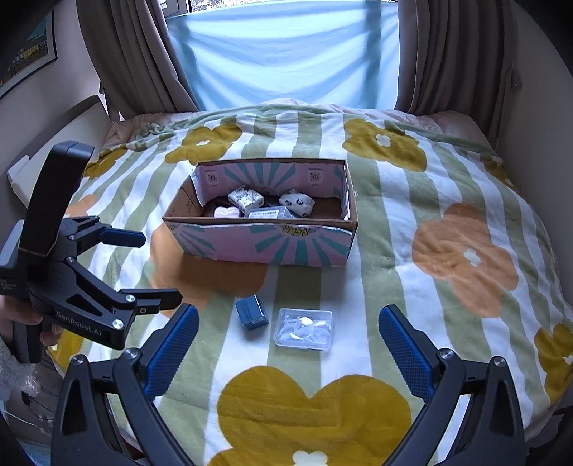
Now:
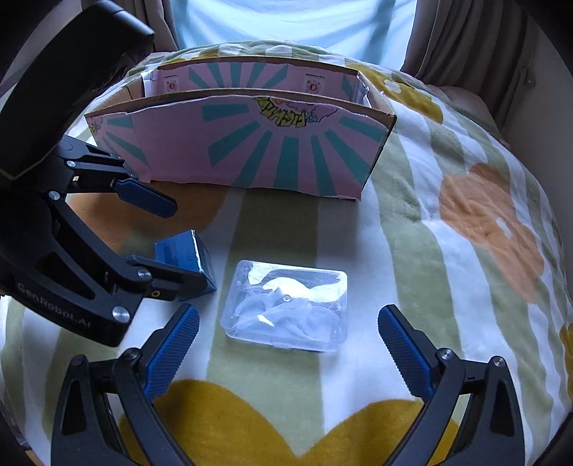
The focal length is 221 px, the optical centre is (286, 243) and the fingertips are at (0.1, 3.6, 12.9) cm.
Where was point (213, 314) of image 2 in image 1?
[268, 334]
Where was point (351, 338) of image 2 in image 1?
[337, 343]
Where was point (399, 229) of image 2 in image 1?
[374, 278]
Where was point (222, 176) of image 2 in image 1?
[264, 258]
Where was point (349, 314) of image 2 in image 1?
[335, 332]
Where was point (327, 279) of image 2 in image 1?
[324, 314]
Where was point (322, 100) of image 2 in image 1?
[314, 223]
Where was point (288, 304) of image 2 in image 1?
[304, 328]
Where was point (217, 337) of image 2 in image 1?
[271, 345]
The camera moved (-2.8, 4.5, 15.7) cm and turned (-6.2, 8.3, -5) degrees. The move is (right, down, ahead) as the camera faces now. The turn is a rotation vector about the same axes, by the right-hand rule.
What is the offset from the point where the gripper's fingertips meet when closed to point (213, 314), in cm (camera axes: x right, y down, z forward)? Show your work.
Same point in image 1: (268, 334)
Lens distortion: small
With the camera's turn undone = (268, 334) rotated by (6.2, -8.3, 5) degrees = (230, 306)
Shift in x = 230 - 213 = 17 px
Pixels from centre = 230 - 286 = -56 px
Depth = (focal length * move right - pixels from centre * move ahead) / shift = (221 * (-2.8) - (-56) * 15.7) / 17 = (-618.8 - (-879.2)) / 17 = 260.4 / 17 = 15.3 cm
Right of the camera ≈ -5.5 cm
Down from the camera ≈ 5.3 cm
From the fingertips = (right, down, depth) - fingertips = (-5.5, 5.3, 15.3) - (0.1, 3.6, 12.9) = (-5.6, 1.7, 2.4) cm
If I closed now, would that point be between the fingertips? no
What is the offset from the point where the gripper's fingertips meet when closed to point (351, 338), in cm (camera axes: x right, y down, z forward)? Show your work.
Same point in image 1: (337, 343)
Lens distortion: large, but it mostly cancels out here
With the camera's turn undone = (337, 343) rotated by (6.2, -8.3, 5) degrees = (295, 316)
Shift in x = 295 - 351 = -56 px
Pixels from centre = 295 - 286 = 9 px
Depth = (focal length * move right - pixels from centre * move ahead) / shift = (221 * (-2.8) - 9 * 15.7) / (-56) = (-618.8 - 141.3) / (-56) = -760.1 / (-56) = 13.6 cm
Right of the camera ≈ 4.5 cm
Down from the camera ≈ 6.5 cm
From the fingertips = (right, down, depth) - fingertips = (4.5, 6.5, 13.6) - (0.1, 3.6, 12.9) = (4.4, 2.9, 0.7) cm
If I closed now, would that point be between the fingertips? no
